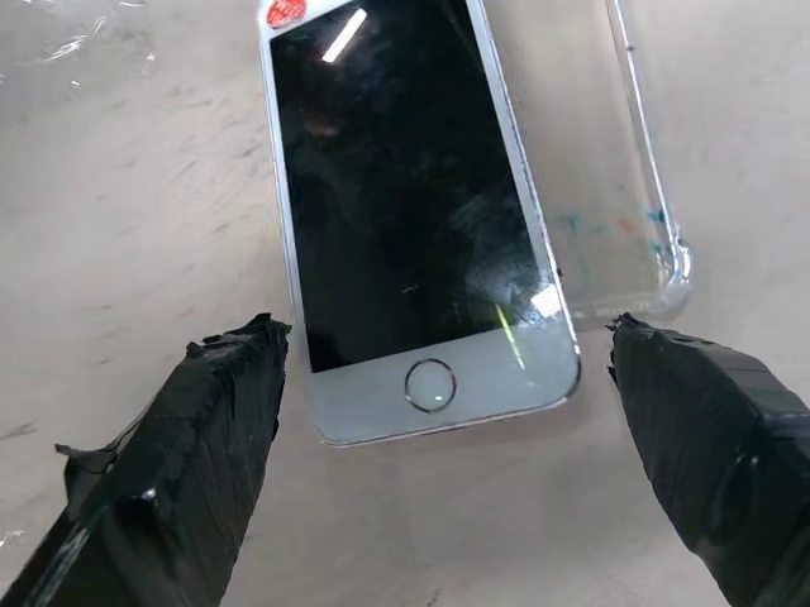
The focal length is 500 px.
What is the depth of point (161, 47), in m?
0.14
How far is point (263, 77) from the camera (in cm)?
12.5
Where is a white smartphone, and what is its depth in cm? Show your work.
Pixel: (405, 204)
Edges: (282, 227), (533, 184)
Apparent span = √((533 − 282)² + (227 − 184)²) = 255 px
Physical span ≈ 5.5 cm
Distance from the camera = focal length × physical span ÷ apparent span = 500 × 5.5 ÷ 255 = 10.8 cm
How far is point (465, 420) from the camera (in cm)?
9.3
